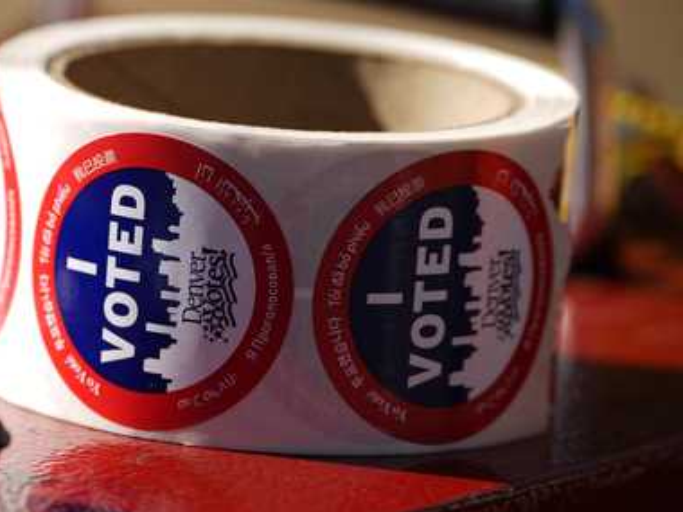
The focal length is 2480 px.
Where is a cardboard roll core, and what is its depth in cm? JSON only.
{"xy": [284, 85], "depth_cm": 45.5}
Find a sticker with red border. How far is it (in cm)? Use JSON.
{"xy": [159, 281], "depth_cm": 39.1}
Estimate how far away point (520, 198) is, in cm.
40.3
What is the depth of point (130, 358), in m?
0.396
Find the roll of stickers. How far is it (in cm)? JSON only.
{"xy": [275, 236], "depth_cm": 38.8}
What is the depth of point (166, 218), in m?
0.390
